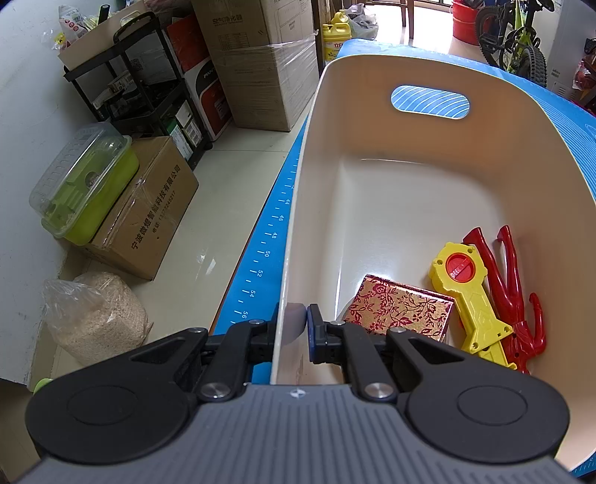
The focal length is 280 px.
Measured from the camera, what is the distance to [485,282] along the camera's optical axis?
191 millimetres

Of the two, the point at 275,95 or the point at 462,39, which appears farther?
the point at 462,39

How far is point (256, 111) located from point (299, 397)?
40.79 inches

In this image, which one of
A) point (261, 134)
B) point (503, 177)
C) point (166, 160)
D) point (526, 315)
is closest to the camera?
point (526, 315)

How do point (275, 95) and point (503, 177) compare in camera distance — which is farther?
point (275, 95)

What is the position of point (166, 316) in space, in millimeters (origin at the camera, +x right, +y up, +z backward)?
(-374, -206, -693)

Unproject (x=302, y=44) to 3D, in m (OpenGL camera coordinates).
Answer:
(0.008, 0.726, -0.825)

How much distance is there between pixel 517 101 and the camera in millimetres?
173

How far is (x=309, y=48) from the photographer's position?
2.911ft

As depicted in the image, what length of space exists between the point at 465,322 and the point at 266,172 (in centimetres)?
81.3

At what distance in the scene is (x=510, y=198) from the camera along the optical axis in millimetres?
215

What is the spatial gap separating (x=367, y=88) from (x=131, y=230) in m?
0.67

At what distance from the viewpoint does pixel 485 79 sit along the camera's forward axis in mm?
177

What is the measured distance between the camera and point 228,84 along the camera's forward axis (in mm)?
849

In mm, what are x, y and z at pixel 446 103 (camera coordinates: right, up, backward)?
(213, 204, -327)

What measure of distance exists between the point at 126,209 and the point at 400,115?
66.8 centimetres

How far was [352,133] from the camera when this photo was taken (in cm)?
26.0

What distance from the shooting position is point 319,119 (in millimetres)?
173

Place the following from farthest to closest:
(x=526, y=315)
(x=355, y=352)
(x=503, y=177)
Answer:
(x=503, y=177), (x=526, y=315), (x=355, y=352)

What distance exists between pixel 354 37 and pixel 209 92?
0.96m

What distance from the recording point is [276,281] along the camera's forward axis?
0.760ft

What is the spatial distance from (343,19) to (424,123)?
1442 mm

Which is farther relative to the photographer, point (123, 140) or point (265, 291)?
point (123, 140)
